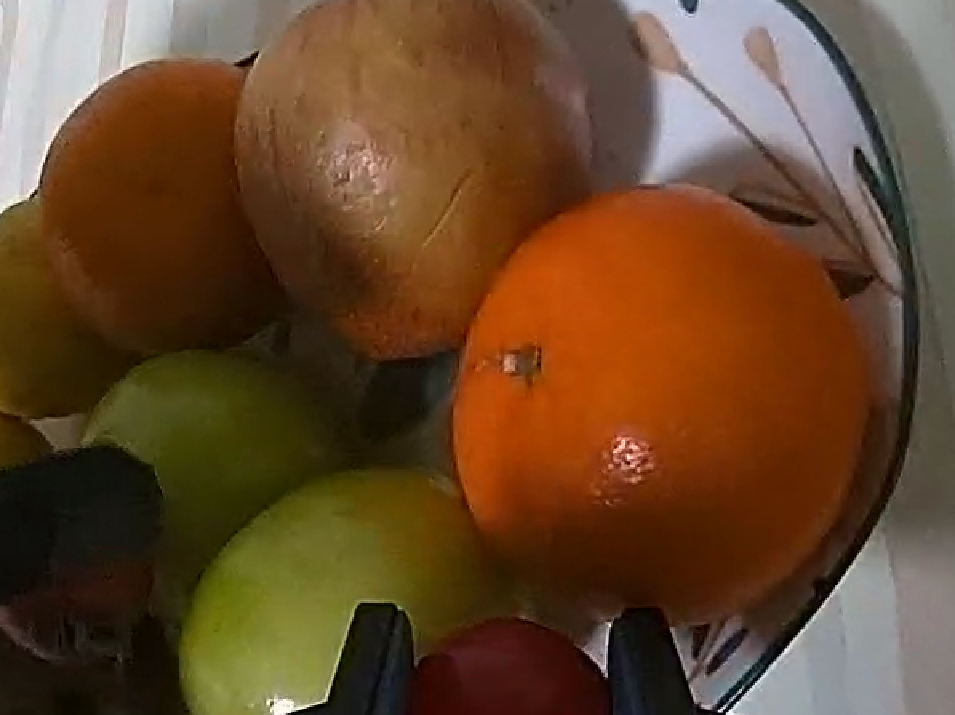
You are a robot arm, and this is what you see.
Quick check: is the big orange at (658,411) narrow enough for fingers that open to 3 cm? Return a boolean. False
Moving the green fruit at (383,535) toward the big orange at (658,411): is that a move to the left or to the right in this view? right
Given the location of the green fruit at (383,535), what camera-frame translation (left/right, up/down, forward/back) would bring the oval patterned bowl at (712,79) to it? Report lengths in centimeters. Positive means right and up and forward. (-5.5, -7.6, -2.6)
